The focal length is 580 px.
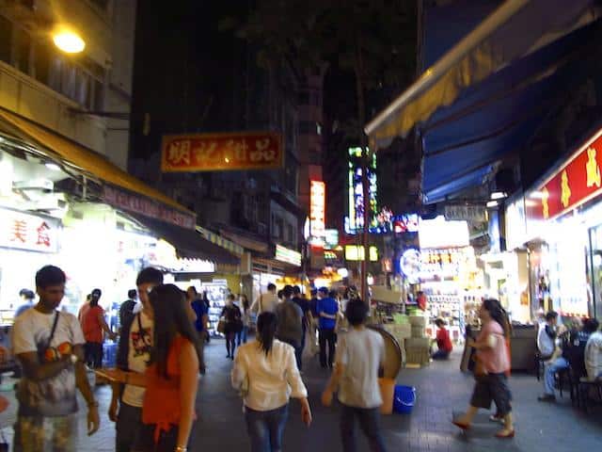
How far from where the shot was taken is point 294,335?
1128 cm

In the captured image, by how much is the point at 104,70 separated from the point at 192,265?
832 centimetres

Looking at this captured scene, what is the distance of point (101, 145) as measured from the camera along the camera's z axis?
48.9ft

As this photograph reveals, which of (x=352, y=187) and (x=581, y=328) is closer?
(x=581, y=328)

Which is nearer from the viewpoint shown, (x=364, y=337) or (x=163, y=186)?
(x=364, y=337)

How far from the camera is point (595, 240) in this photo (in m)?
9.69

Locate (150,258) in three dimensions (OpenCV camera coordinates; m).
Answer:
(-3.96, 0.86, 15.39)

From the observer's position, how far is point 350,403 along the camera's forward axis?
523cm

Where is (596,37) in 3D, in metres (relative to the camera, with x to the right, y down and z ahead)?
(3.81, -2.43, 7.50)

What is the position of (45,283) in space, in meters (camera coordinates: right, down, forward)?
(-1.74, 0.39, 3.96)

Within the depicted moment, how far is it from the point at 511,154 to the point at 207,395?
333 inches

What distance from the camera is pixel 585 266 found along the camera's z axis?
1007cm

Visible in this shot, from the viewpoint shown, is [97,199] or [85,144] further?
[85,144]

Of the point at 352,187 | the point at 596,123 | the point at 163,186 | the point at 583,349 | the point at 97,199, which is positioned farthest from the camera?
the point at 352,187

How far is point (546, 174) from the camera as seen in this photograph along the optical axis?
1061cm

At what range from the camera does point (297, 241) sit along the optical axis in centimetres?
4234

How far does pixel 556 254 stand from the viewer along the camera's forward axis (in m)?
12.1

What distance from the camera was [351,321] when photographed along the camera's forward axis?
543 centimetres

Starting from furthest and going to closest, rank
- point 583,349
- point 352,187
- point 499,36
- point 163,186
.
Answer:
point 352,187, point 163,186, point 583,349, point 499,36

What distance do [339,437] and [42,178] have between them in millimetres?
6777

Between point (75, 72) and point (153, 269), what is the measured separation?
36.3 ft

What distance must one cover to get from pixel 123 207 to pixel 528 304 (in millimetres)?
10673

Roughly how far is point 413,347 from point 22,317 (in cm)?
1215
